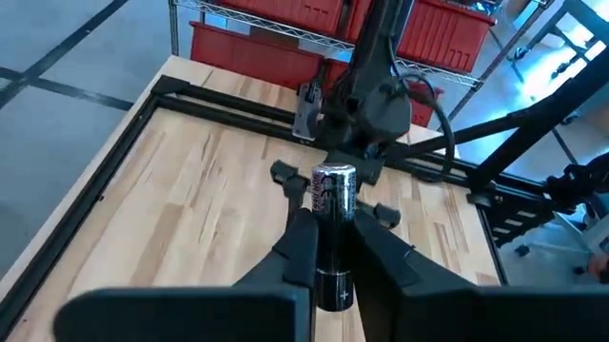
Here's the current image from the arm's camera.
- i need the depth for the spot at pixel x=90, y=23
A. 750.6 cm B. 182.0 cm C. 369.6 cm
- B
- For this image, determine the depth of the spot at pixel x=37, y=131.
A. 224.1 cm B. 126.0 cm
- B
- depth from camera for the spot at pixel x=255, y=164
A. 59.9 cm B. 28.6 cm
- A
- How much is the distance from the spot at pixel x=203, y=135 to the spot at pixel x=544, y=132?
A. 35.7 cm B. 202.7 cm C. 113.6 cm D. 63.6 cm
- D
- camera to the spot at pixel x=594, y=132 distance pls
A. 265.9 cm B. 556.0 cm C. 127.1 cm
- A
